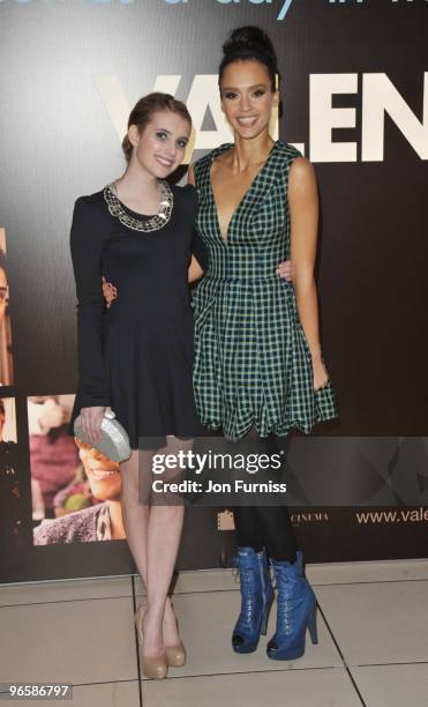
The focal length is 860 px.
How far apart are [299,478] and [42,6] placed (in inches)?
67.1

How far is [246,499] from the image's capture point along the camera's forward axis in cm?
234

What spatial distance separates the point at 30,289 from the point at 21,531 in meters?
0.82

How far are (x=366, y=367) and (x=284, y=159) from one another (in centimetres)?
94

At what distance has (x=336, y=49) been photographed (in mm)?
2641

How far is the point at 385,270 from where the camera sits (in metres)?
2.79

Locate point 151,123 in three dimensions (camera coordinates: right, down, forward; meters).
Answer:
(-0.15, -0.56, 2.09)

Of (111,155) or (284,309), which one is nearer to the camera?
(284,309)

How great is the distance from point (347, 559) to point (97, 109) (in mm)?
1710

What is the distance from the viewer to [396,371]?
9.39ft

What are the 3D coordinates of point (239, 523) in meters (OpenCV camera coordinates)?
(0.07, 0.47, 2.38)

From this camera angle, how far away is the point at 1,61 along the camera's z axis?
2559 mm

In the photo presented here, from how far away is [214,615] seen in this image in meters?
2.63

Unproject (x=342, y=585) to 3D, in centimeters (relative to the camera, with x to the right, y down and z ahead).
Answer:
(42, 76, 281)

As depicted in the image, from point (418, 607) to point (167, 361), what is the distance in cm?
118

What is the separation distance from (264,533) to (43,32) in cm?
160

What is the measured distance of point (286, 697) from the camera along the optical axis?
7.14 ft

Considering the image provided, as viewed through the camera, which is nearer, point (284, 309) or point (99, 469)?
point (284, 309)

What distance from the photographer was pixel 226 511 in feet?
9.56

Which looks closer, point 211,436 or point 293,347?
point 293,347

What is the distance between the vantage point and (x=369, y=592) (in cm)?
275
